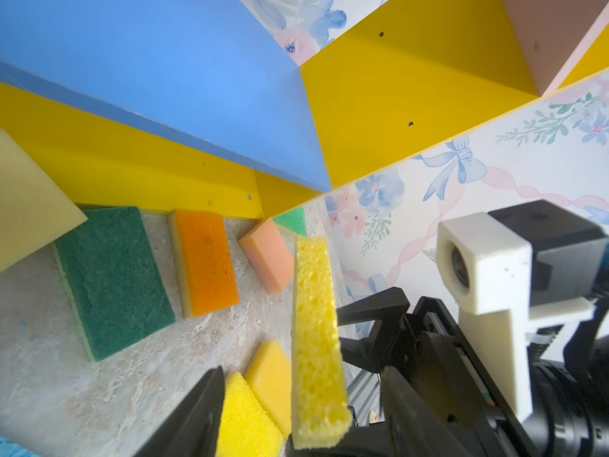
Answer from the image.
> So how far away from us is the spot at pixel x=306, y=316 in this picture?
Measured from the camera, the spot at pixel x=306, y=316 is 97 mm away.
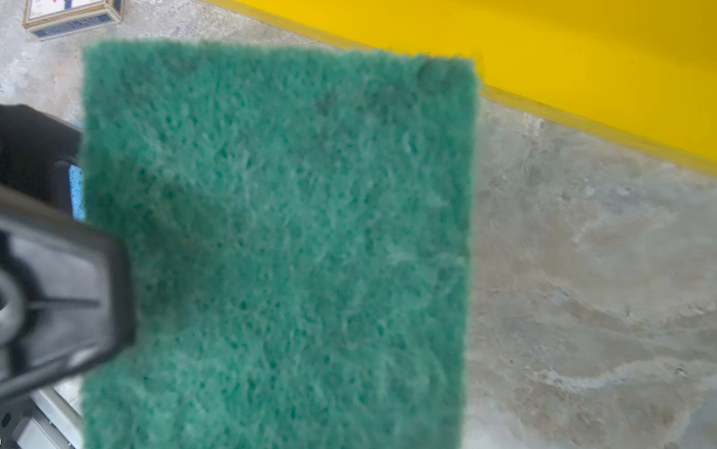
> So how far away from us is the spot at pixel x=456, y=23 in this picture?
Measured from the camera, the spot at pixel x=456, y=23 is 290 mm away.
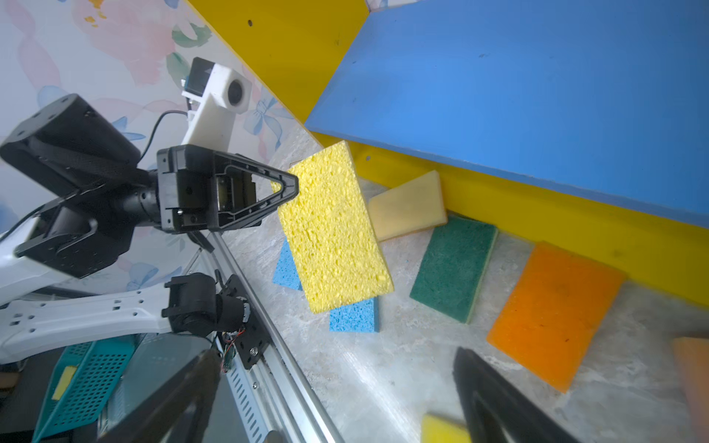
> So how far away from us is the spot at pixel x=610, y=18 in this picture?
Measured from the camera, the spot at pixel x=610, y=18 is 189 mm away.
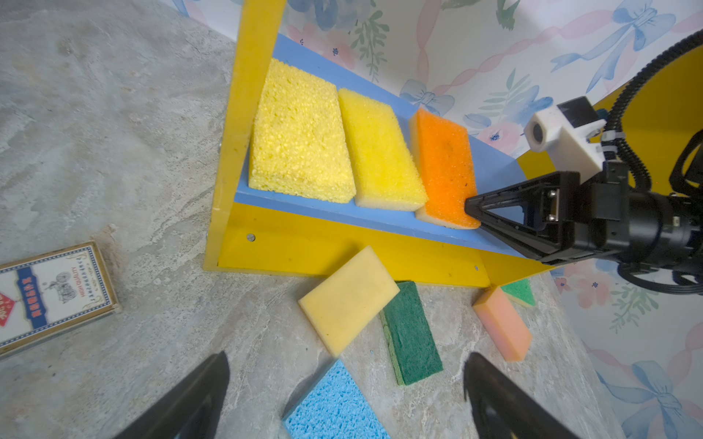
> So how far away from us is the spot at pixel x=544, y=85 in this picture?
Measured from the camera, the spot at pixel x=544, y=85 is 577 mm away.
